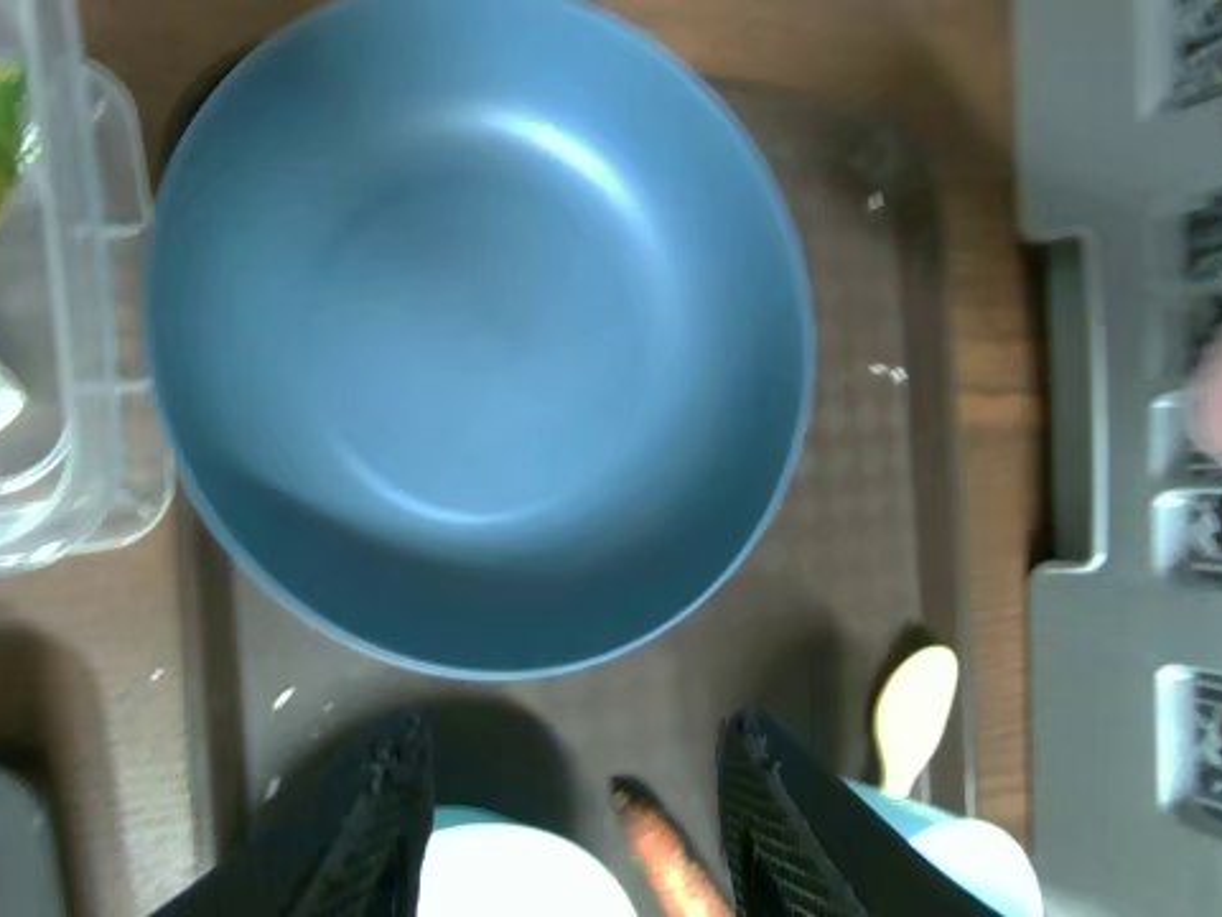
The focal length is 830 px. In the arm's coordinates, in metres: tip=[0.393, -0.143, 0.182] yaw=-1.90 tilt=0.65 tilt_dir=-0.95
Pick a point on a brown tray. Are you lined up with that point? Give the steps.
Brown tray: at (793, 640)
Going straight down, the gripper lands at: (353, 607)
Gap right in the image ≈ 0.181 m
Gap up in the image ≈ -0.025 m
Image right, in the arm's axes = (cos(yaw), sin(yaw)) = (cos(-1.90), sin(-1.90)) = (-0.323, -0.946)
Image up, in the arm's axes = (-sin(yaw), cos(yaw)) = (0.946, -0.323)
Move = gap right × image right + gap up × image up = 0.181 × (-0.323, -0.946) + (-0.025) × (0.946, -0.323) = (-0.082, -0.163) m
New position = tip + move = (0.393, -0.143) + (-0.082, -0.163) = (0.311, -0.306) m
Length of the move = √((-0.082)² + (-0.163)²) = 0.182 m
Lined up (within 0.02 m)? 0.182 ≥ 0.02, so no
